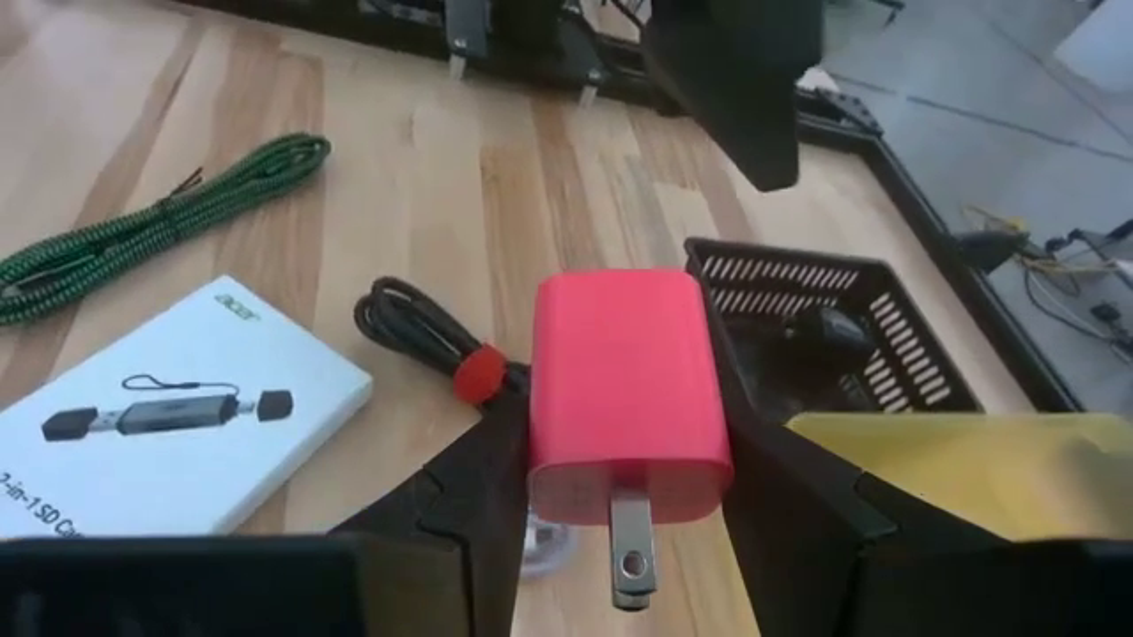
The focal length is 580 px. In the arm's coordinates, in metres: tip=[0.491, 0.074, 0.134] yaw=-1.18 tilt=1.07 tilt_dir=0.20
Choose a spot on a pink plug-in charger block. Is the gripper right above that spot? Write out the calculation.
Pink plug-in charger block: at (631, 407)
Where the gripper would land: (623, 418)
Offset right in the picture ≈ -0.007 m
Offset up in the picture ≈ -0.008 m
Picture right, in the arm's axes = (cos(yaw), sin(yaw)) = (cos(-1.18), sin(-1.18)) = (0.381, -0.925)
Picture up, in the arm's axes = (-sin(yaw), cos(yaw)) = (0.925, 0.381)
Move = offset right × picture right + offset up × picture up = -0.007 × (0.381, -0.925) + (-0.008) × (0.925, 0.381) = (-0.010, 0.003) m
Goal = tip + move = (0.491, 0.074) + (-0.010, 0.003) = (0.481, 0.077) m
Distance to move = √((-0.010)² + 0.003²) = 0.010 m
Lined up (within 0.02 m)? 0.010 < 0.02, so yes
